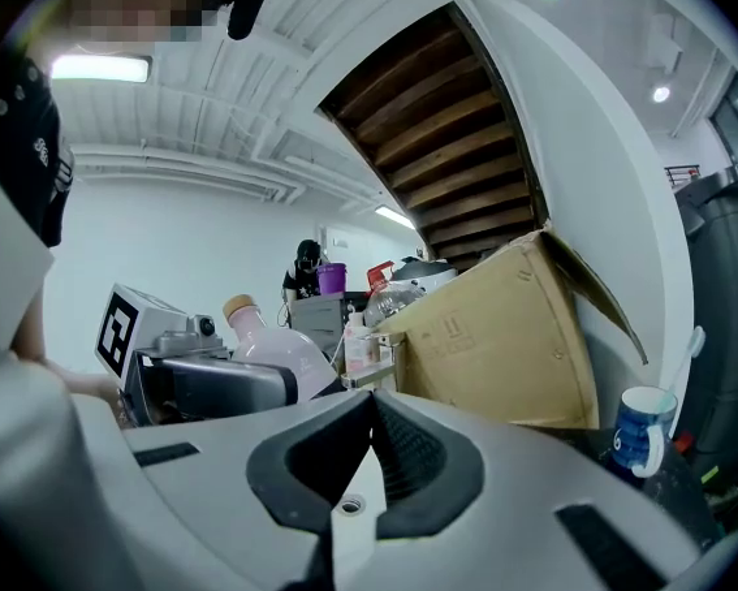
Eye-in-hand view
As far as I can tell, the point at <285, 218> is 2.5 m from the camera.
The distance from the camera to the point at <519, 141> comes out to 1.0 m.
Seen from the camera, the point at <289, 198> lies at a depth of 2.3 m.
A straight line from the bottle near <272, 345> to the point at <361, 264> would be 3.1 m long.
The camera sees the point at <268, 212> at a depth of 2.3 m.
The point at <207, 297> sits 1.8 m from the camera.
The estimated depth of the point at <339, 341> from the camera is 0.8 m.
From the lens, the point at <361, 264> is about 3.2 m away.
